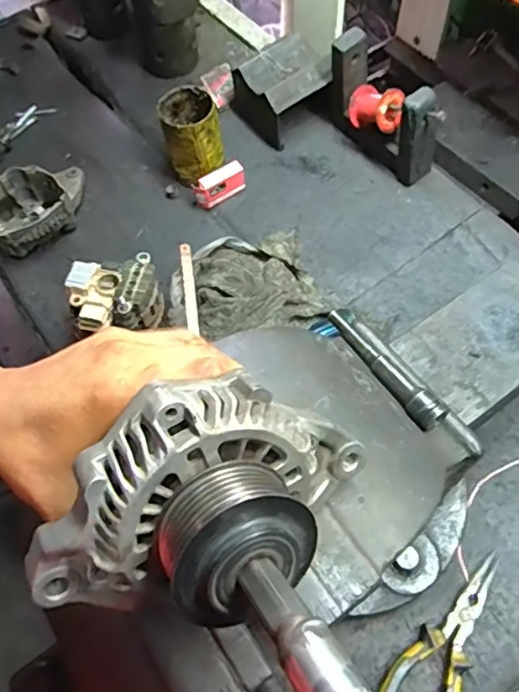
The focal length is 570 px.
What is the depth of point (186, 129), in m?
0.755
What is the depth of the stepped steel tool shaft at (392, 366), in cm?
45.7
